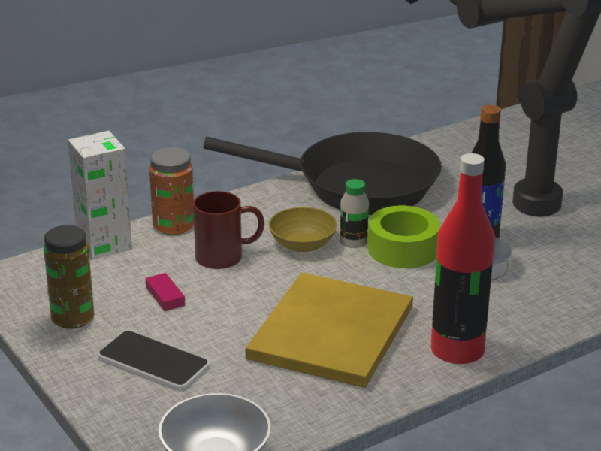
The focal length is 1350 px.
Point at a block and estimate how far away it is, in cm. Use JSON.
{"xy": [164, 292], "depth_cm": 199.0}
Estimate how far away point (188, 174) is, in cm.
211.8
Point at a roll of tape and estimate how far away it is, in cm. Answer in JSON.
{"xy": [403, 237], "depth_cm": 206.8}
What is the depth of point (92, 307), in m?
1.939
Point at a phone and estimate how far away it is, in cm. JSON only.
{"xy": [154, 359], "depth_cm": 185.9}
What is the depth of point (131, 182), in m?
4.060
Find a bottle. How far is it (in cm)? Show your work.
Position in the image: (354, 215)
Edge pixels: (354, 179), (354, 247)
Size in the image = 247 - 179 = 68 px
Physical size: about 11.1 cm
Depth = focal length * physical size / size in the image = 1350 * 11.1 / 68 = 220.4 cm
